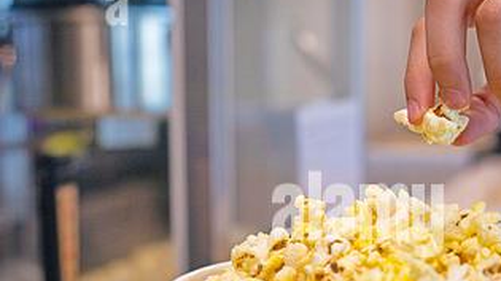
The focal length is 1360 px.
length the piece of popcorn located at (436, 124) please
Measure in meters. A rough figure will do. Digits only.
0.03
